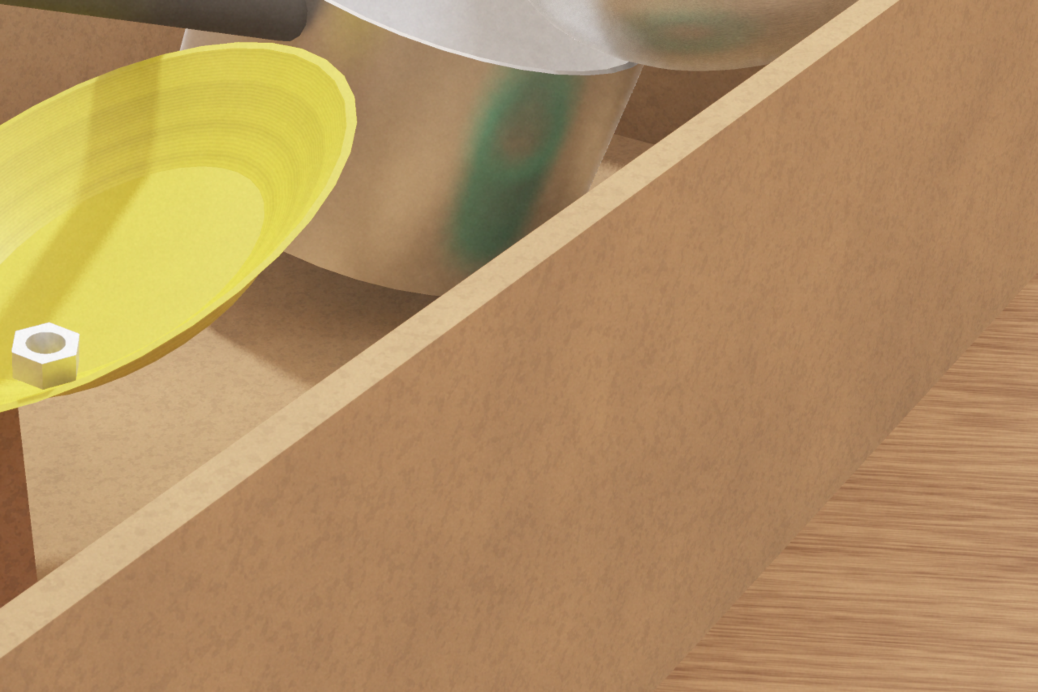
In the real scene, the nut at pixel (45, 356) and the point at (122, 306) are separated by 2.3in, point to point.
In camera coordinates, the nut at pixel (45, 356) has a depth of 22.0in.
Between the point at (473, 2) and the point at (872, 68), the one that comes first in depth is the point at (872, 68).
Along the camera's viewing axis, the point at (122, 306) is 24.2in out.
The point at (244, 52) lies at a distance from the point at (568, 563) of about 8.0in.
